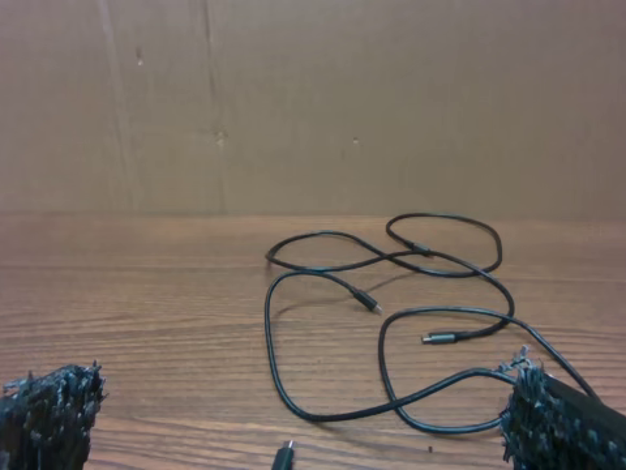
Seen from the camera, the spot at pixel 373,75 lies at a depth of 22 in.
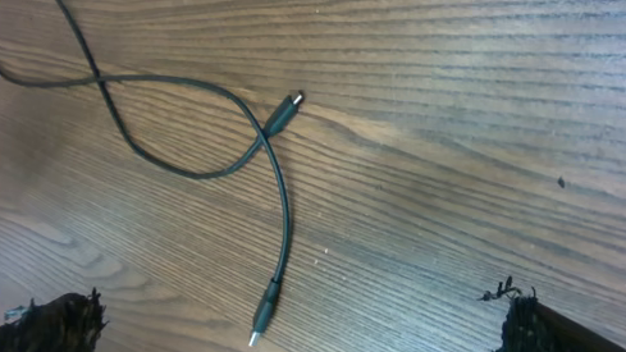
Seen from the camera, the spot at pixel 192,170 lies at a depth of 12 in.
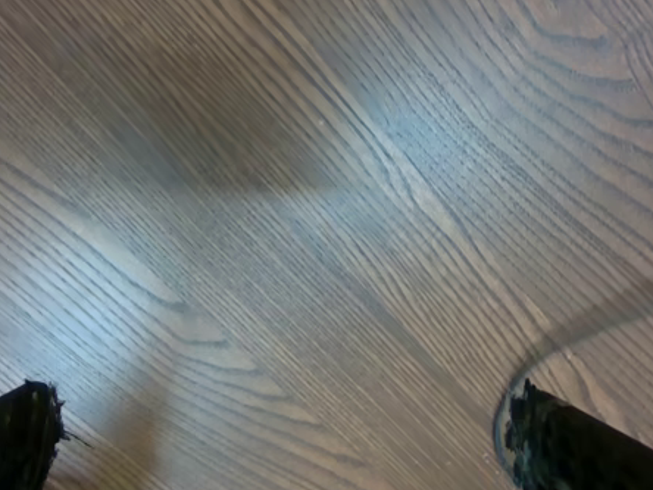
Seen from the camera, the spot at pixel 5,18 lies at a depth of 9 in.
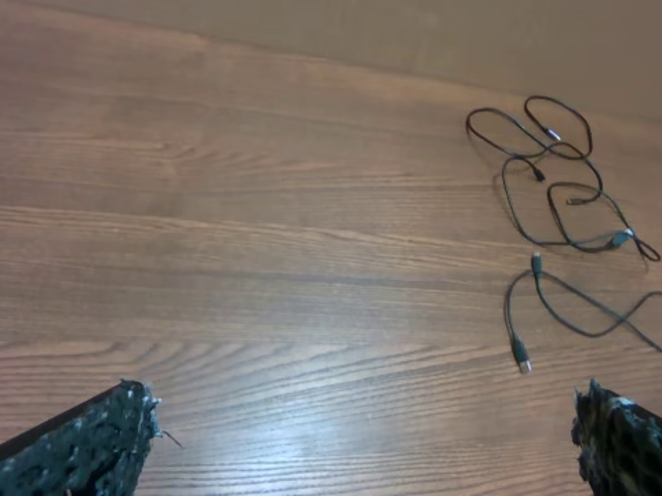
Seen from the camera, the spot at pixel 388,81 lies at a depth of 32 in.
